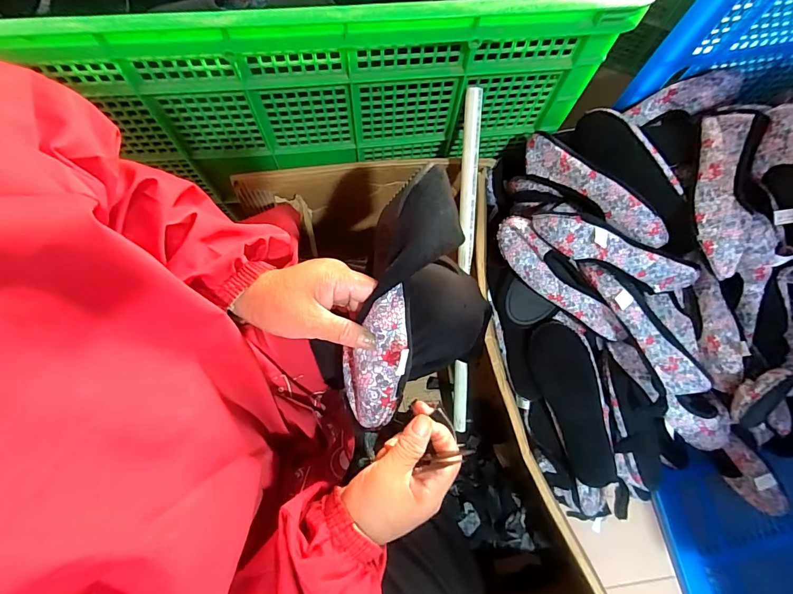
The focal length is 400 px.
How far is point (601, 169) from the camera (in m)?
0.586
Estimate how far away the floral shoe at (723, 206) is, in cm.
58.7
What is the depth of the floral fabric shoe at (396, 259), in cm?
35.8
